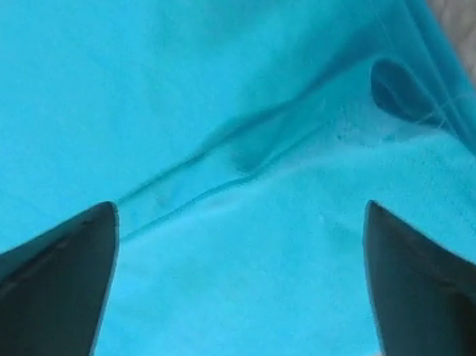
lateral correction for the fabric @ x=183, y=31 - left
the fabric @ x=183, y=31 camera range - 19.0 centimetres
